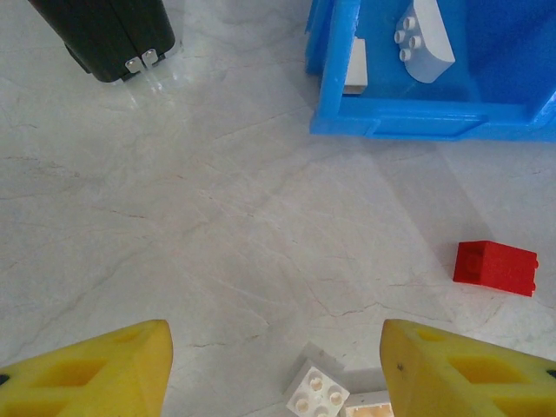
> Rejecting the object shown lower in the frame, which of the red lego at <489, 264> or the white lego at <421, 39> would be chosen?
the white lego
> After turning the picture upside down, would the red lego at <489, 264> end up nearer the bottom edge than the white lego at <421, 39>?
no
